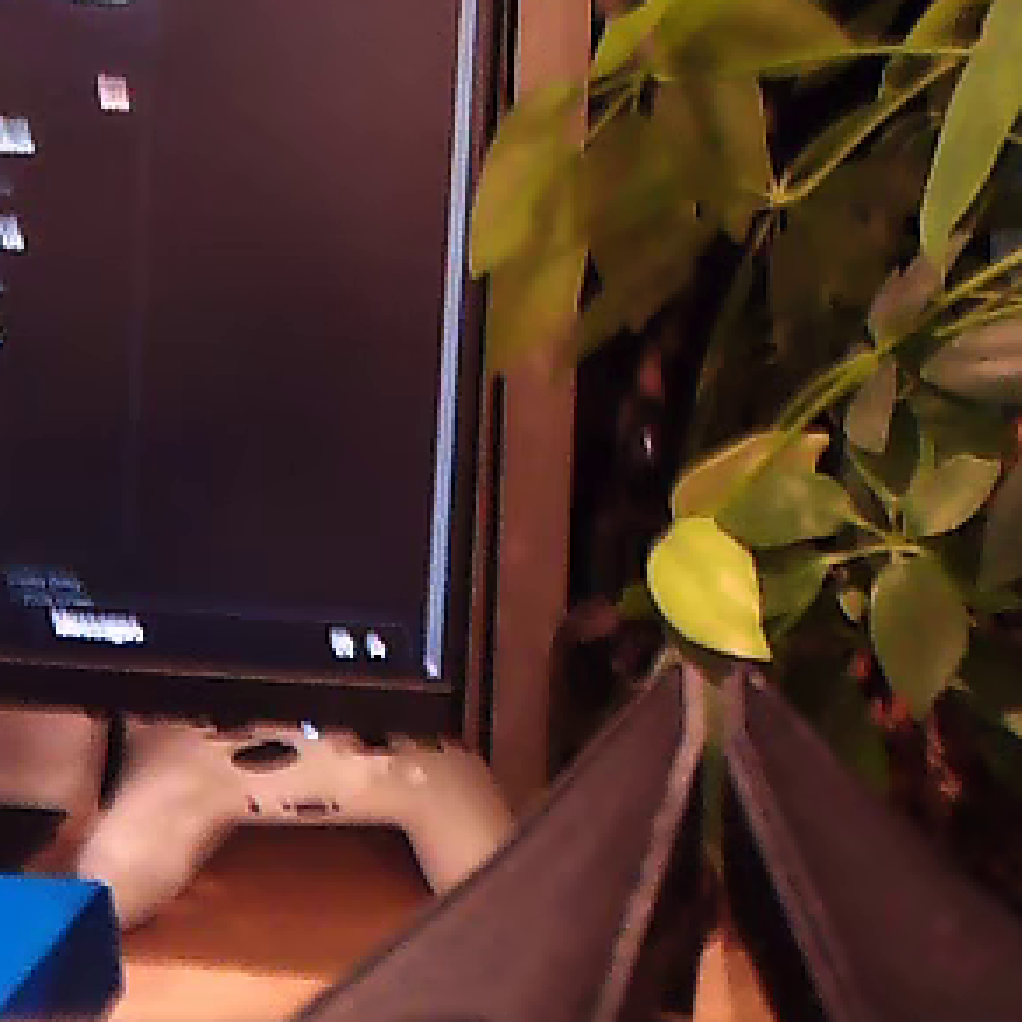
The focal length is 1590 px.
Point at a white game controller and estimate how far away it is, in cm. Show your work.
Pixel: (197, 785)
Endpoints: (94, 828), (491, 784)
Size in the image = √((491 - 94)² + (828 - 784)²) = 399 px
Physical size ≈ 14.3 cm
Distance = focal length × physical size / size in the image = 1590 × 14.3 / 399 = 57.0 cm
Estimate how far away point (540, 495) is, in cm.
58.6
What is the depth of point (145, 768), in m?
0.60
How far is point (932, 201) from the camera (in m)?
0.29
